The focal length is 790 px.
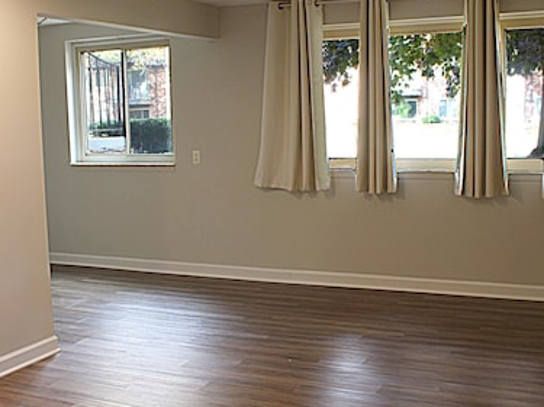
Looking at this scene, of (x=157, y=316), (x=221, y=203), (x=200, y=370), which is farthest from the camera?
(x=221, y=203)

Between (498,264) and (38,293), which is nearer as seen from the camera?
(38,293)

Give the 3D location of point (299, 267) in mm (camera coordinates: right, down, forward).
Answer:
(233, 543, 6686)

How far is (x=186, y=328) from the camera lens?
5273 mm

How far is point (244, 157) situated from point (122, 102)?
144cm

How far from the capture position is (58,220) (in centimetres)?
772

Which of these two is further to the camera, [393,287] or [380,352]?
[393,287]

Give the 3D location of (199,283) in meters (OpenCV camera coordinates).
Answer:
(-0.62, 0.69, 6.74)

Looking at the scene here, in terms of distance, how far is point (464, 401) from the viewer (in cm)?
387

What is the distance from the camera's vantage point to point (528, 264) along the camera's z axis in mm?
5955

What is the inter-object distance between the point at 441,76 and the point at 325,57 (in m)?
0.96

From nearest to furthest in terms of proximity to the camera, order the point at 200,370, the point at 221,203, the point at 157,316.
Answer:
the point at 200,370
the point at 157,316
the point at 221,203

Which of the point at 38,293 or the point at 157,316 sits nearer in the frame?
the point at 38,293

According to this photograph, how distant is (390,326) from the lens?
527 centimetres

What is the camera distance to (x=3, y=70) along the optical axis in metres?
4.31

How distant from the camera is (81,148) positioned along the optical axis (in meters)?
7.69

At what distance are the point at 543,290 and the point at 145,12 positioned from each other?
355 cm

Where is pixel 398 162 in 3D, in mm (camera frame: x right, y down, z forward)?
(1009, -324, 6380)

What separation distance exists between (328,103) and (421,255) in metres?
1.46

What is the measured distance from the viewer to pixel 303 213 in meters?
6.64

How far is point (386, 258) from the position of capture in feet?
20.9

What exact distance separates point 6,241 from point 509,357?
2953 mm

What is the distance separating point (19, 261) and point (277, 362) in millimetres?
1599
